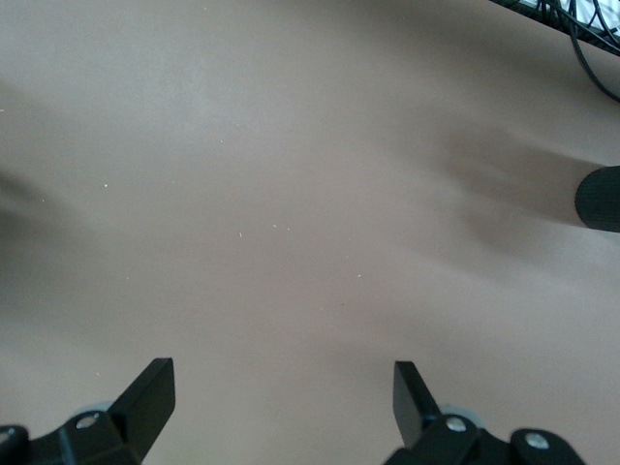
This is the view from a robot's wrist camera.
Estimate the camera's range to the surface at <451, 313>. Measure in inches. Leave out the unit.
23.0

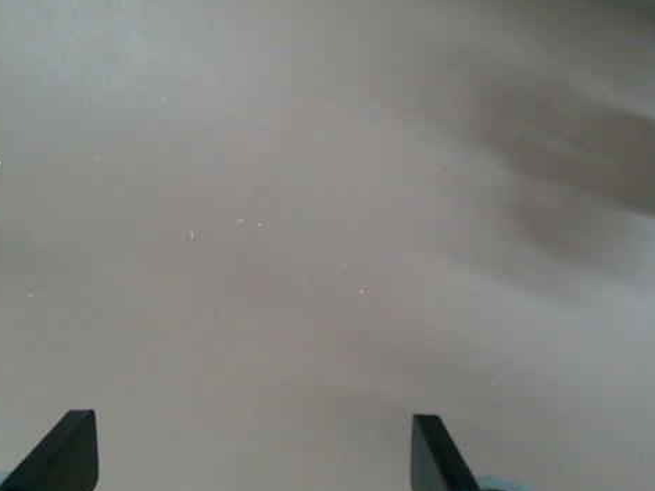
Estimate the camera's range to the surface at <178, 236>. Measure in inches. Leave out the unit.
22.4

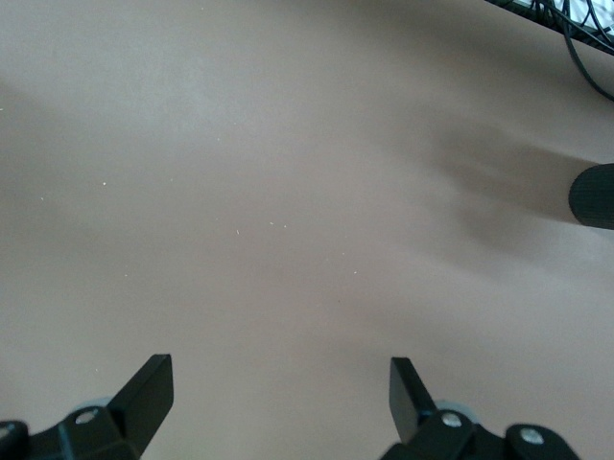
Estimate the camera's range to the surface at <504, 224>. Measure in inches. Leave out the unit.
22.3

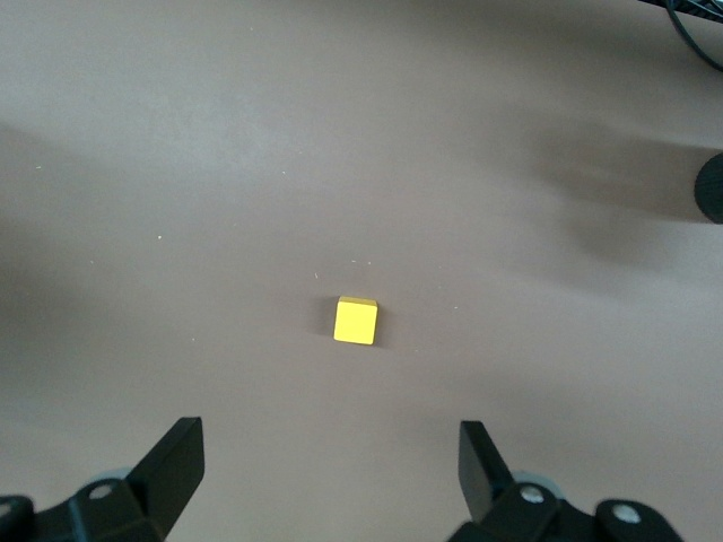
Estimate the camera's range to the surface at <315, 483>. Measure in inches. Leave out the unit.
24.3

